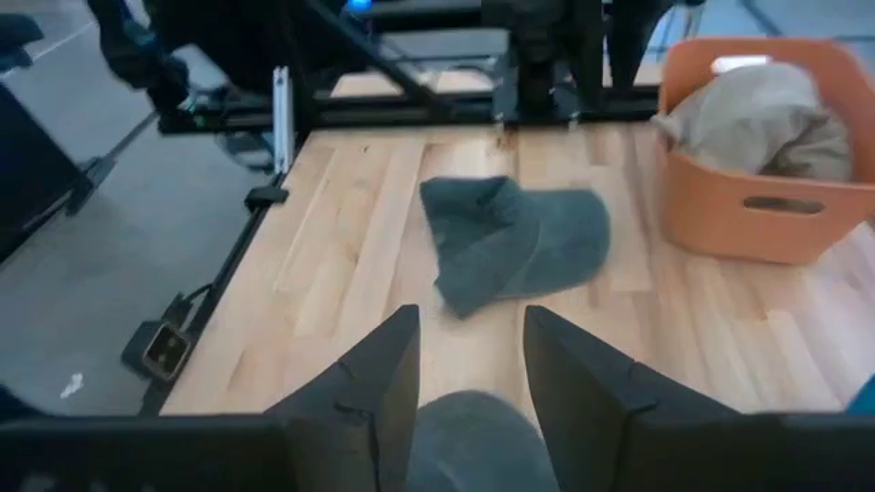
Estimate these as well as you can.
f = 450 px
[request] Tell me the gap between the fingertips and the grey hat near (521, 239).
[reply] 34.8 centimetres
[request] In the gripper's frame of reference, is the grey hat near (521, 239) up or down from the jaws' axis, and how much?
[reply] 9.2 centimetres down
